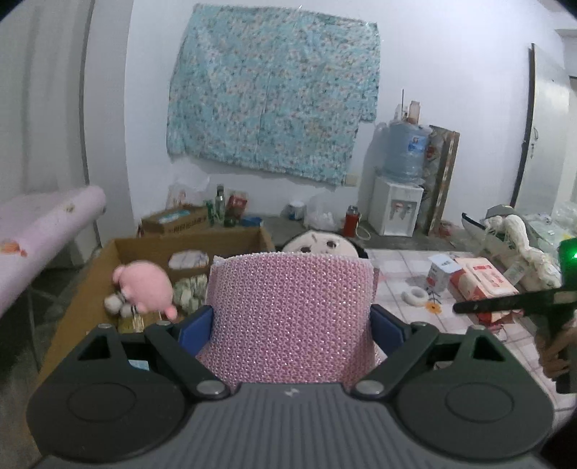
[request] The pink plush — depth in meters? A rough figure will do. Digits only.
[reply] 0.4
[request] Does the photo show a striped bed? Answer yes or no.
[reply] no
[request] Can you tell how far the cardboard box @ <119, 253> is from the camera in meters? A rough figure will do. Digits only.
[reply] 0.4
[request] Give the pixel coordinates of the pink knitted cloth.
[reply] <291, 318>
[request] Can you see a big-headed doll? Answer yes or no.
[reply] no
